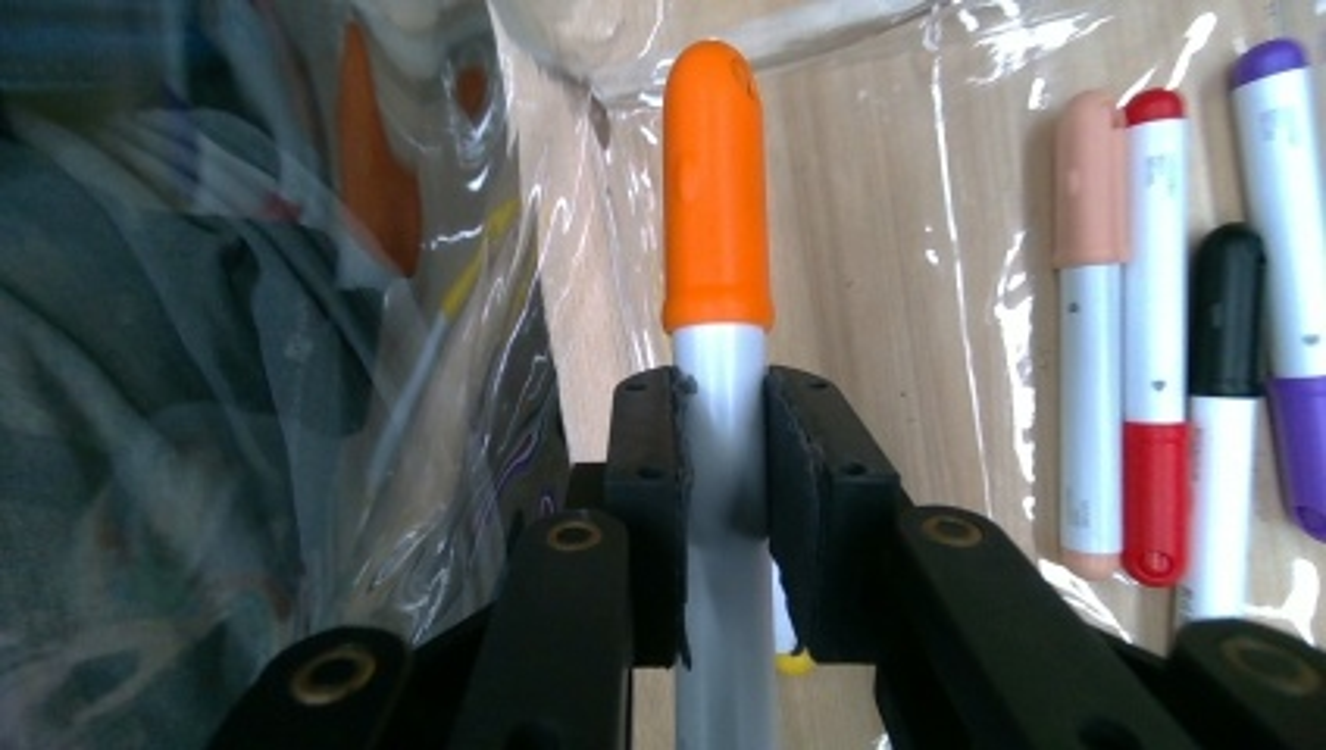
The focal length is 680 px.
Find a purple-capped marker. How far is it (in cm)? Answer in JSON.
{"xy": [1274, 73], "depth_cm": 17.8}
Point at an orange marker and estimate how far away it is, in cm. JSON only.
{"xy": [714, 304], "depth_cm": 10.9}
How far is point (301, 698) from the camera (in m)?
0.054
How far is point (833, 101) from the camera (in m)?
0.201
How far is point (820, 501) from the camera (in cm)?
7.6
